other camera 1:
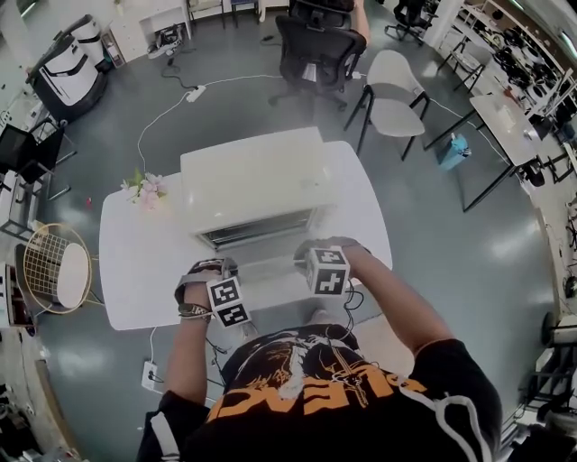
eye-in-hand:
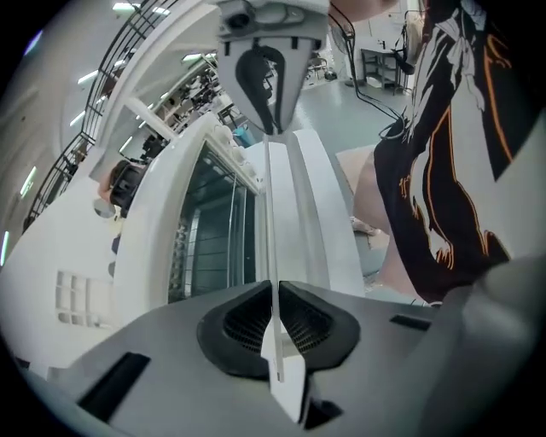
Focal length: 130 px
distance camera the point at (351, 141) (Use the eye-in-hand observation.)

128.1 cm

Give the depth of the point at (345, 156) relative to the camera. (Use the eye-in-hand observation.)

121.7 cm

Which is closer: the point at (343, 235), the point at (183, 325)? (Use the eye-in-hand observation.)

The point at (183, 325)

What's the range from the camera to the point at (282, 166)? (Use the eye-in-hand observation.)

36.7 cm

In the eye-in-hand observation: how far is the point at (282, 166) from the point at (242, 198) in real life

16.7 cm

